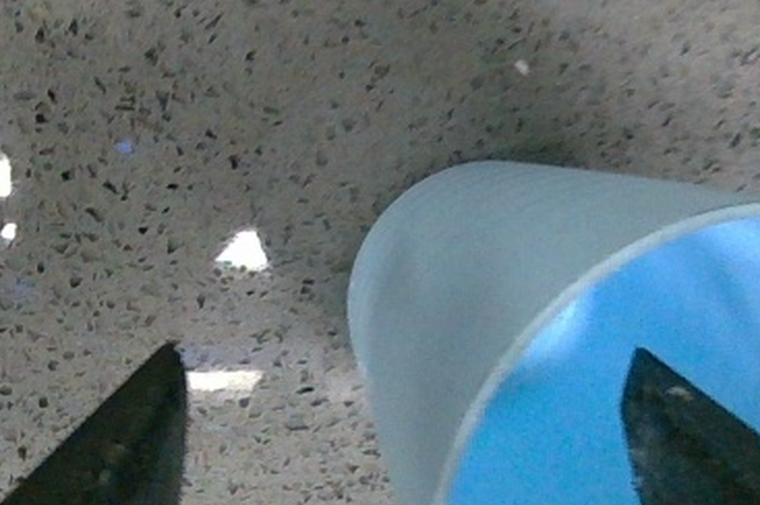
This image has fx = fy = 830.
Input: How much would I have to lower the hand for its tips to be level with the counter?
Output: approx. 7.0 cm
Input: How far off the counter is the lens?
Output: approx. 16.1 cm
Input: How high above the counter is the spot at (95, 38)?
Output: approx. 0.0 cm
